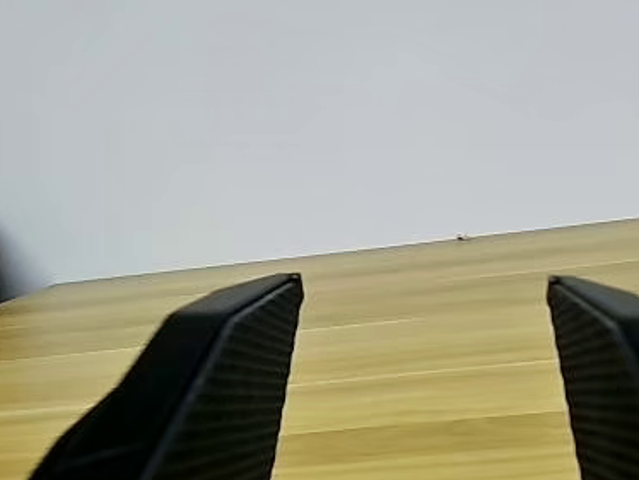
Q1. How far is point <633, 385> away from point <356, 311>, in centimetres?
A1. about 44 cm

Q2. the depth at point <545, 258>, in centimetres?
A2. about 55 cm

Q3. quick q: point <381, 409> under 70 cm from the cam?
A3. yes

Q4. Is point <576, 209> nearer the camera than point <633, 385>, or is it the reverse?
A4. point <633, 385>

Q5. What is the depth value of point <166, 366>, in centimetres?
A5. about 7 cm

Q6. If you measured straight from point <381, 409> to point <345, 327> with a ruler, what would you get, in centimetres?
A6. about 15 cm

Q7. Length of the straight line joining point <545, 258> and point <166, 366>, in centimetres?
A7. about 55 cm

